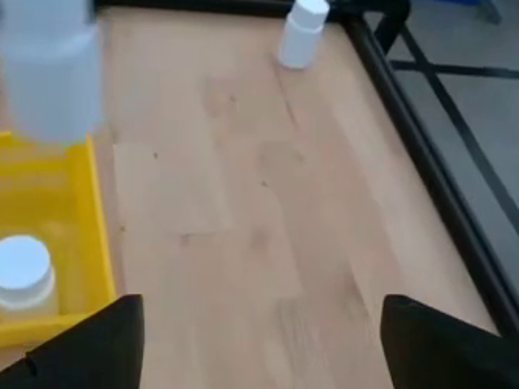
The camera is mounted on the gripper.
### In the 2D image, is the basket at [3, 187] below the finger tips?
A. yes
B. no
B. no

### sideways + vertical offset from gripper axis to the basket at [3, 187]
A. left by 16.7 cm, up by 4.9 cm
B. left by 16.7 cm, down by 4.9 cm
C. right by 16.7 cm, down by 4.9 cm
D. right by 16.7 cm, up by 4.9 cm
B. left by 16.7 cm, down by 4.9 cm

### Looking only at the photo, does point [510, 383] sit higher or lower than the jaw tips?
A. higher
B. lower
B. lower

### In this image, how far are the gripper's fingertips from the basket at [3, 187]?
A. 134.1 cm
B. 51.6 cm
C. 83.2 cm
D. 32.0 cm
D. 32.0 cm

